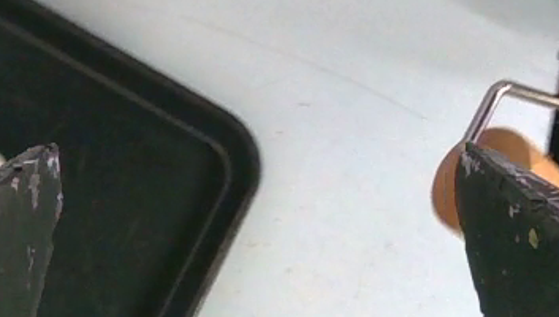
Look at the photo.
nearer the camera? point (102, 75) or point (534, 51)
point (102, 75)

What is the true 3D distance from point (414, 294) to point (417, 160)? Use metres. Just the number.
0.088

What's the spatial distance between point (330, 176) and point (534, 51)? Use metres. Just the number.
0.203

Where along the depth axis is point (102, 214), counting from the camera? Use metres. Just the number.
0.406

Distance of point (330, 176) from the lens? Use metres. Just the number.
0.454

how far apart point (102, 75) and point (211, 146)
Use metres. Just the number.
0.082

Work out how far point (417, 160) is from the camera's viewpoint. Use metres. Just the number.
0.476

